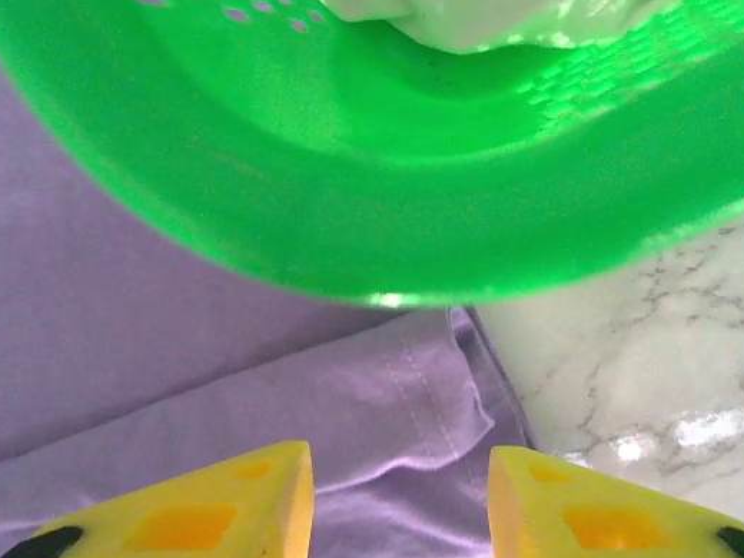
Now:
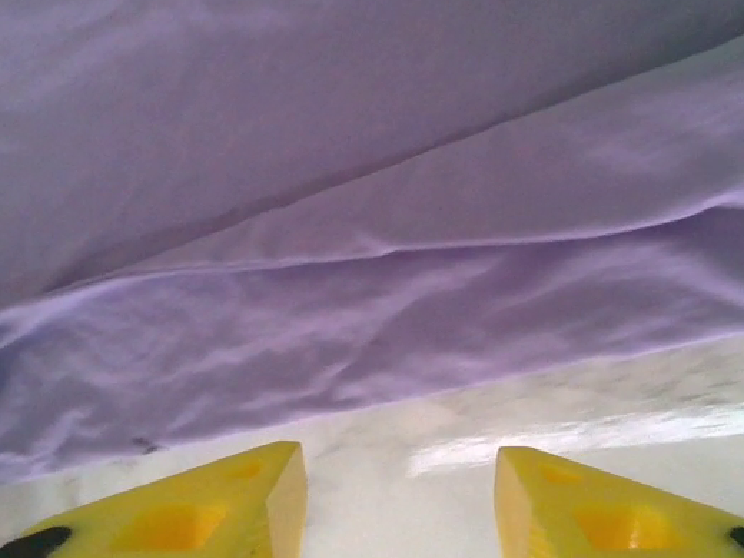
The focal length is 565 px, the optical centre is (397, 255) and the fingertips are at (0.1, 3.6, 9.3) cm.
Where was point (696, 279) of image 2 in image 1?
[404, 520]
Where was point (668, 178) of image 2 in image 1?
[361, 437]
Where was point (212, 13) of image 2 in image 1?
out of view
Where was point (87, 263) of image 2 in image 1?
out of view
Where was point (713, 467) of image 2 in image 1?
out of view
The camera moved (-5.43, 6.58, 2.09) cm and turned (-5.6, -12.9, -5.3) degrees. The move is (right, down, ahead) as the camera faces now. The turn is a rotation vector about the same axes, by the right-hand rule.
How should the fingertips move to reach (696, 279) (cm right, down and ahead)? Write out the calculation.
In image 1: (404, 520)
Lens distortion: small
With the camera's turn undone = (404, 520) rotated by (5.6, 12.9, 5.3) degrees = (509, 466)
Disparity in x = 509 - 696 = -187 px
Pixels from centre = 509 - 397 = 112 px
Depth = (focal length * move right - pixels from centre * move ahead) / disparity = (565 * (-5.43) - 112 * 2.09) / (-187) = (-3067.95 - 234.08) / (-187) = -3302.03 / (-187) = 17.7 cm
Right of the camera = (x - centre x) * depth / focal length = (696 - 397) * 17.7 / 565 = 9.4 cm
Down from the camera = (y - centre y) * depth / focal length = (279 - 255) * 17.7 / 565 = 0.8 cm
Offset = (right, down, depth) - fingertips = (9.4, 0.8, 17.7) - (0.1, 3.6, 9.3) = (9.3, -2.8, 8.4) cm
Between the fingers? no
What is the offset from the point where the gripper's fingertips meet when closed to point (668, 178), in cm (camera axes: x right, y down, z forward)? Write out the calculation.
In image 1: (361, 437)
Lens distortion: small
With the camera's turn undone = (361, 437) rotated by (5.6, 12.9, 5.3) degrees = (474, 381)
Disparity in y = 381 - 178 = 203 px
Pixels from centre = 381 - 255 = 126 px
Depth = (focal length * move down - pixels from centre * move ahead) / disparity = (565 * 6.58 - 126 * 2.09) / 203 = (3717.7 - 263.34) / 203 = 3454.36 / 203 = 17.0 cm
Right of the camera = (x - centre x) * depth / focal length = (668 - 397) * 17.0 / 565 = 8.2 cm
Down from the camera = (y - centre y) * depth / focal length = (178 - 255) * 17.0 / 565 = -2.3 cm
Offset = (right, down, depth) - fingertips = (8.2, -2.3, 17.0) - (0.1, 3.6, 9.3) = (8.1, -5.9, 7.7) cm
Between the fingers? no
